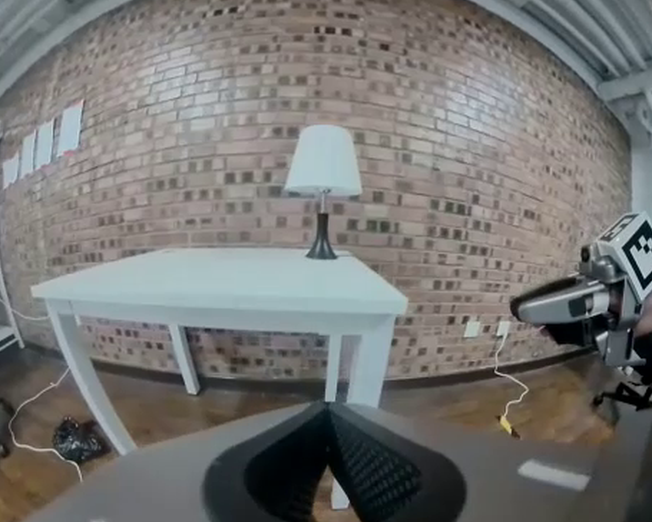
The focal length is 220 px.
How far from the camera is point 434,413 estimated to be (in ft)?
2.814

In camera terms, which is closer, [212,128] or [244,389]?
[212,128]

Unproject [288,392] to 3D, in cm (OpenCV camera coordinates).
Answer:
(-20.0, 69.0, 99.9)

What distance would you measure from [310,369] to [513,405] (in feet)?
4.005

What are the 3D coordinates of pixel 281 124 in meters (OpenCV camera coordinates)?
(-0.174, -0.557, 0.814)

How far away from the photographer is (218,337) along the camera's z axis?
939 mm

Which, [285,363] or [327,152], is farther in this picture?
[285,363]

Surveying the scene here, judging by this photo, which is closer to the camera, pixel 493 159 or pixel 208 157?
pixel 208 157

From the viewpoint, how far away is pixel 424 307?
97.9cm

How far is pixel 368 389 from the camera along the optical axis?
34.4 cm

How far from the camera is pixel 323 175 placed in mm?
529

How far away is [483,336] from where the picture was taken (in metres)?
1.038

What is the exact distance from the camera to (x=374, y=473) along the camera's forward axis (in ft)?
0.185

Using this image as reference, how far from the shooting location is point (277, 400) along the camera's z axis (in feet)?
3.095

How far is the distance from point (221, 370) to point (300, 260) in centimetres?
82.5

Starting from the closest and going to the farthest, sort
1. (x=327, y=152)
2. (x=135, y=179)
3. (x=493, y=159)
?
1. (x=327, y=152)
2. (x=135, y=179)
3. (x=493, y=159)

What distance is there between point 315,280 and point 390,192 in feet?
2.178

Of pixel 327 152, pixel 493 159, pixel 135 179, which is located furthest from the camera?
pixel 493 159

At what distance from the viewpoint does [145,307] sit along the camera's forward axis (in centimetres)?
28.2

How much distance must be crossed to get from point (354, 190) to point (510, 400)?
1.448m

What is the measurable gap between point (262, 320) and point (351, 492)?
0.876ft

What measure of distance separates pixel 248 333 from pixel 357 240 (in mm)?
656

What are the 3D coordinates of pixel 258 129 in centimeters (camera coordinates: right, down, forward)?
(-26.6, -53.7, 81.1)
